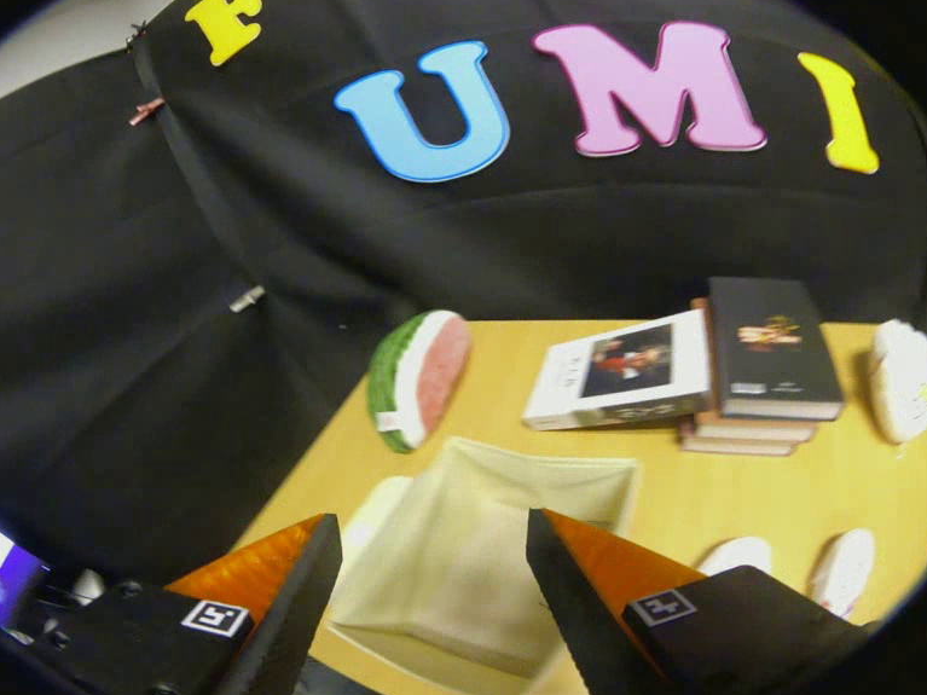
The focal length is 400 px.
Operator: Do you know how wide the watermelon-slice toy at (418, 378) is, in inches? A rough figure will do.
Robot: Probably around 5 inches.
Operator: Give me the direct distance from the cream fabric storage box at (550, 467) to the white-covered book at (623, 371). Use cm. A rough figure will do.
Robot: roughly 24 centimetres
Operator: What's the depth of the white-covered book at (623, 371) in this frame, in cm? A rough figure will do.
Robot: 49 centimetres, roughly.
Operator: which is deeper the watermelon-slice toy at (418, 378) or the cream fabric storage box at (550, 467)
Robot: The watermelon-slice toy, by depth.
